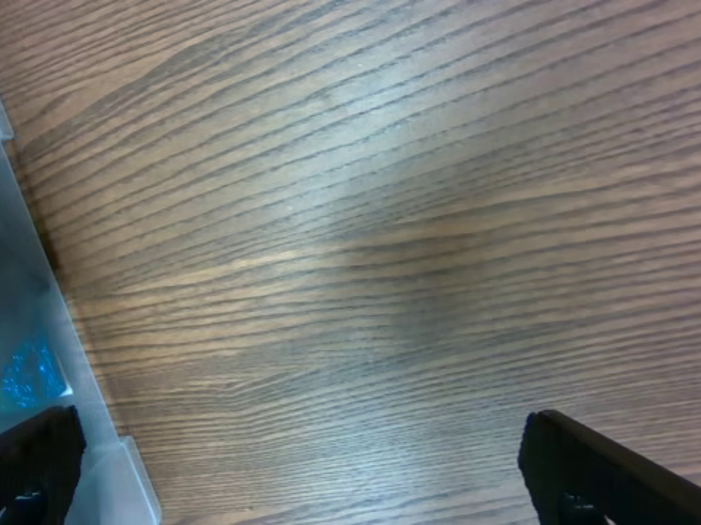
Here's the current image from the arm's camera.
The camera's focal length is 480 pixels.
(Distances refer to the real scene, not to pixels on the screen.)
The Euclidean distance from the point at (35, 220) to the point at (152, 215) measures 0.081m.
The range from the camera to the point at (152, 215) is 0.268m.
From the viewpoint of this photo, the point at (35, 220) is 0.277m away.
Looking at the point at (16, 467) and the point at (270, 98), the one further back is the point at (270, 98).
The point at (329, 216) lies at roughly 0.259m from the camera.
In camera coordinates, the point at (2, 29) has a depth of 0.252m.
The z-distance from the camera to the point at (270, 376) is 0.283m.
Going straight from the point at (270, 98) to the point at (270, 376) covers 0.160m.
